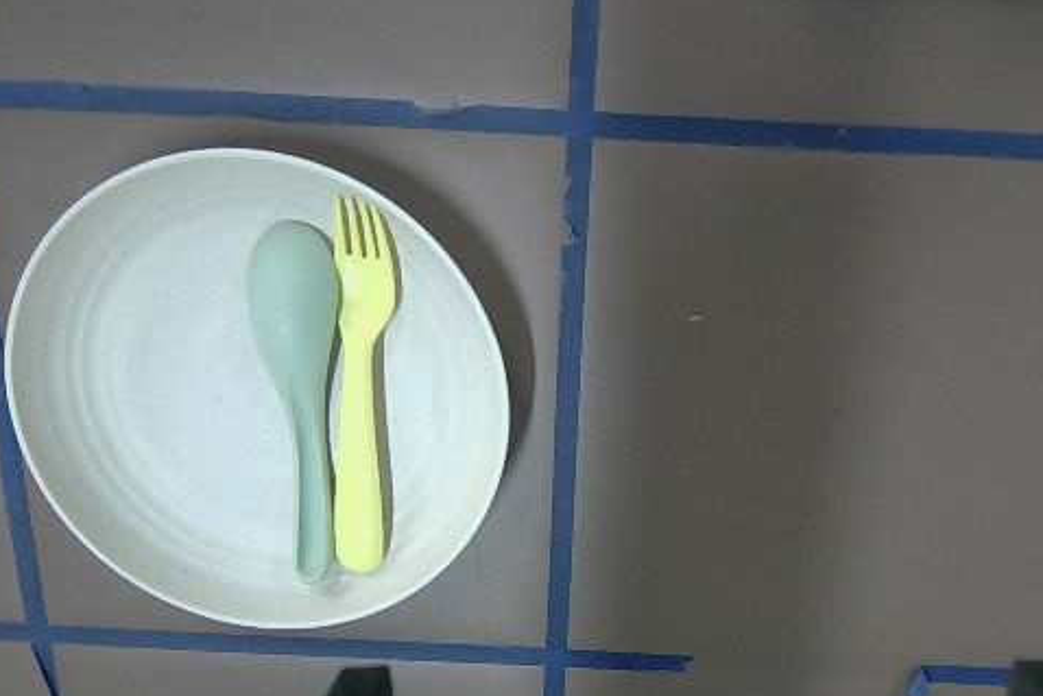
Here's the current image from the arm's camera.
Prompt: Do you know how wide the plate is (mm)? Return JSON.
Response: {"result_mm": 197}

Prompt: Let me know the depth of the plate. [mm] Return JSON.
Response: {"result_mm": 431}

